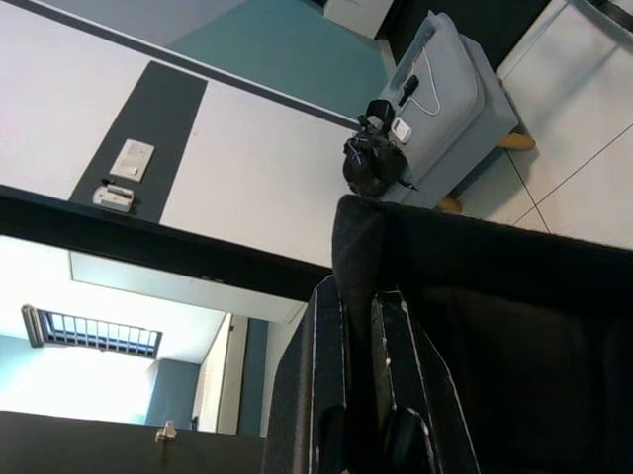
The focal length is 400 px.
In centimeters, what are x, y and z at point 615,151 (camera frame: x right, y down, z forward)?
(68.7, -18.8, 91.1)

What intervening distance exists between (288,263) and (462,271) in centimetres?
95.8

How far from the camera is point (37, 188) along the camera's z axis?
37.43 inches

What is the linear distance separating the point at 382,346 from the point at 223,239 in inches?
38.70

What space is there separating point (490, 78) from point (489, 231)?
1.187m

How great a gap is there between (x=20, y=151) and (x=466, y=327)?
120.2 centimetres

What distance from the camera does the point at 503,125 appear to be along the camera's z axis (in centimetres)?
103.2

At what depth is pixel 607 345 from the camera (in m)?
0.117

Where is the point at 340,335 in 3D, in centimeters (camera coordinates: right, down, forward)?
(0.4, 1.9, 7.3)

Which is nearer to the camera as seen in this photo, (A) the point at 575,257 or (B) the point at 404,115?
(A) the point at 575,257

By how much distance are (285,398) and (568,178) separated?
1.121m

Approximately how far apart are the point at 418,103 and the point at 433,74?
8.8 centimetres

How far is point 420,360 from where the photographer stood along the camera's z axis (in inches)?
2.67

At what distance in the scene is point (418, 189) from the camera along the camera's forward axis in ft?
3.828

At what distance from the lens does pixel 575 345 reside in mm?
117

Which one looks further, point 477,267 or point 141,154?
point 141,154

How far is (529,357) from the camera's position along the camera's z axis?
0.114 metres

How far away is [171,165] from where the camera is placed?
43.84 inches

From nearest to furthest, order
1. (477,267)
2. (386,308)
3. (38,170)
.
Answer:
(386,308) → (477,267) → (38,170)

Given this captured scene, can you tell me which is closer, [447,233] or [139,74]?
[447,233]

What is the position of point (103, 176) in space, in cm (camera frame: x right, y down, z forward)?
(-55.3, -14.6, 102.1)

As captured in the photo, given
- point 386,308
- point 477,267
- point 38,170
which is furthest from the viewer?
point 38,170

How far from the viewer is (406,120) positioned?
1.173m
